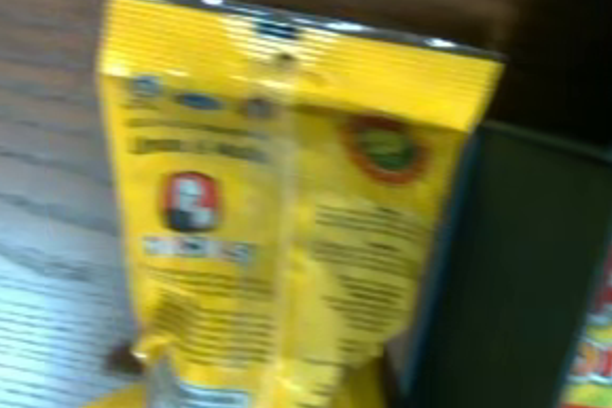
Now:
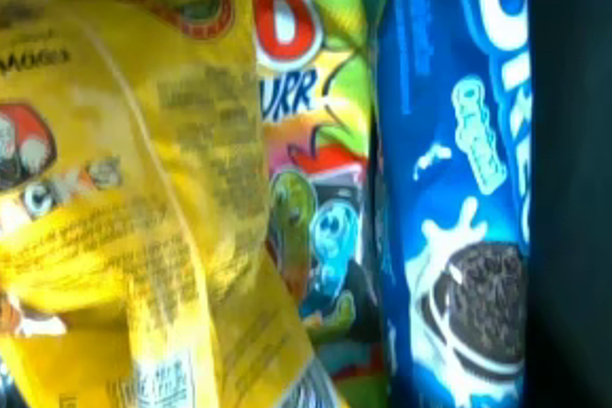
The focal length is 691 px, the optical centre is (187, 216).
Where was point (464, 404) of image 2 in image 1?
out of view
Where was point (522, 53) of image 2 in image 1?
out of view
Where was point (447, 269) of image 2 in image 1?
out of view
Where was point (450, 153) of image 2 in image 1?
out of view
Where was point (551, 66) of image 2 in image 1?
out of view
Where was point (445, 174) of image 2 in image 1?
out of view
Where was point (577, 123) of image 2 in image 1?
out of view
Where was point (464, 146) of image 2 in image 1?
out of view
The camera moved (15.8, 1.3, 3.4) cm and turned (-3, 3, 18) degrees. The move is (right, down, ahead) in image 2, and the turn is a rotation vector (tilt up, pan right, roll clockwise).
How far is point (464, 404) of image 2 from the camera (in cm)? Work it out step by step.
Same point in image 1: out of view, so can't triangulate
Depth by eye: about 20.2 cm
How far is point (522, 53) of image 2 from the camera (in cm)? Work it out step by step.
Same point in image 1: out of view, so can't triangulate
Depth by eye: about 17.9 cm
